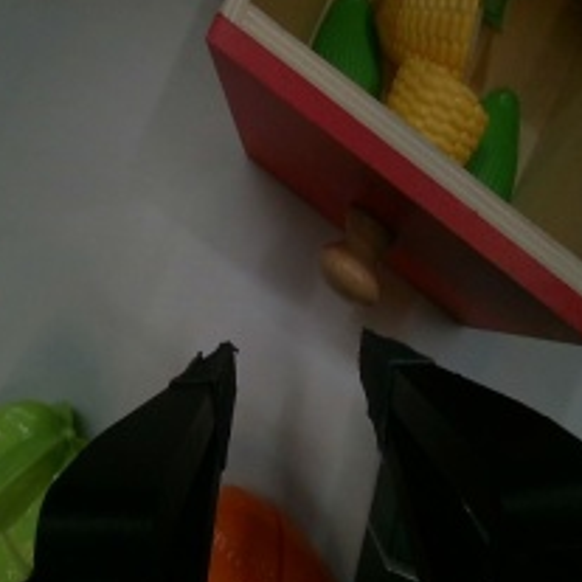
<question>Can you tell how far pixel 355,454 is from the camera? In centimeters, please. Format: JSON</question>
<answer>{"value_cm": 18.4}</answer>
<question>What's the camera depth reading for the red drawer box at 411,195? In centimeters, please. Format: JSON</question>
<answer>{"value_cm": 10.8}</answer>
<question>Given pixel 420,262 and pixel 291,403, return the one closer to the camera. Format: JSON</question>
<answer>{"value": "pixel 420,262"}</answer>
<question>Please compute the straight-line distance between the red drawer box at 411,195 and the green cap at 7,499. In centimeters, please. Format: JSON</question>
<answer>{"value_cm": 15.1}</answer>
